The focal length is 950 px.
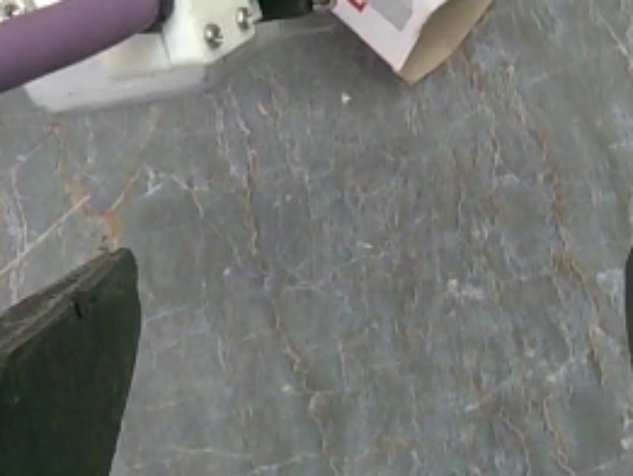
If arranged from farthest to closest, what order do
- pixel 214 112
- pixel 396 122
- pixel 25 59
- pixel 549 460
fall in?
pixel 214 112 → pixel 396 122 → pixel 549 460 → pixel 25 59

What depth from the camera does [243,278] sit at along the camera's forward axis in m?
0.289

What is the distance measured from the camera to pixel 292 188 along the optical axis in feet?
0.938

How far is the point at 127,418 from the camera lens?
0.300 m

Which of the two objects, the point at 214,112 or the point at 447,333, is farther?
the point at 214,112

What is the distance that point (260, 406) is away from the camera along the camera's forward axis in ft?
0.927

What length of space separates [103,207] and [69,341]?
0.195 metres

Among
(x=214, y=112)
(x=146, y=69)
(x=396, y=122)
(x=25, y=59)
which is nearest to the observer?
(x=25, y=59)

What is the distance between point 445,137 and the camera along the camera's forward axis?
10.56 inches

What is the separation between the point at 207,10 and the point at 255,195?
0.168 metres

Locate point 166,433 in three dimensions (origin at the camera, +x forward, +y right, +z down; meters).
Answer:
(0.294, -0.044, 0.058)

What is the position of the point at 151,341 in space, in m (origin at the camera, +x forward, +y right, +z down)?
(0.299, -0.050, 0.031)

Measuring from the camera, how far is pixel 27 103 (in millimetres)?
330

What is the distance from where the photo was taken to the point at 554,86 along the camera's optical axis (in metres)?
0.257

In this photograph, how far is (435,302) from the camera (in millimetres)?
264

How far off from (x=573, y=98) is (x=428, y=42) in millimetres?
43

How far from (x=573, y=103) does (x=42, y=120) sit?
0.178m

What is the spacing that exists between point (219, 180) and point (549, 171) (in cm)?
10.2

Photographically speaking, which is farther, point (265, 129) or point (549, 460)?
point (265, 129)

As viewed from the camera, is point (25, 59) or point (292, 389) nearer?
point (25, 59)

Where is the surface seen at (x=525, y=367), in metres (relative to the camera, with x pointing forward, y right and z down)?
(0.252, 0.055, 0.034)

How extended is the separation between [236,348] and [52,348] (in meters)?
0.173

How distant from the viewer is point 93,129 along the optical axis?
317 millimetres
